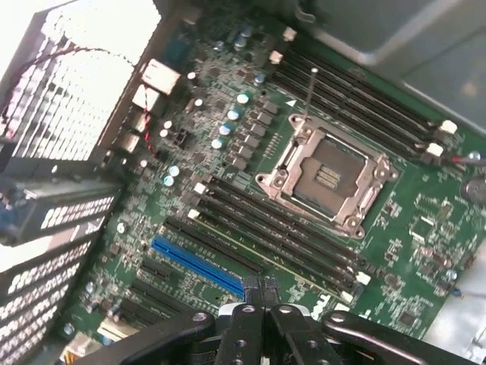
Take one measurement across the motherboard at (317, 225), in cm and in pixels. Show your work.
Real size ≈ 29.7 cm
Endpoints: (122, 160), (460, 273)
Size in pixels = √((460 − 122)² + (273 − 160)²) = 356 px
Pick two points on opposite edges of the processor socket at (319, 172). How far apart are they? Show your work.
Real size ≈ 8.4 cm
Endpoints: (283, 152), (372, 202)
Size in pixels = √((372 − 283)² + (202 − 152)²) = 102 px
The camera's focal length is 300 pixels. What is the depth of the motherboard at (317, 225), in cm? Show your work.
Distance = focal length × real size / size in pixels = 300 × 29.7 / 356 = 25.0 cm
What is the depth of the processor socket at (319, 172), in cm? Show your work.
Distance = focal length × real size / size in pixels = 300 × 8.4 / 102 = 24.7 cm
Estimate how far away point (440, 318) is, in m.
0.26
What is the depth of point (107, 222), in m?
0.25
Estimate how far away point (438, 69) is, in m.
0.20
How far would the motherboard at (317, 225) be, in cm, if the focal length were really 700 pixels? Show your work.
Distance = focal length × real size / size in pixels = 700 × 29.7 / 356 = 58.4 cm
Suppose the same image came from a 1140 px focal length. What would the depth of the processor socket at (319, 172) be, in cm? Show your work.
Distance = focal length × real size / size in pixels = 1140 × 8.4 / 102 = 93.9 cm
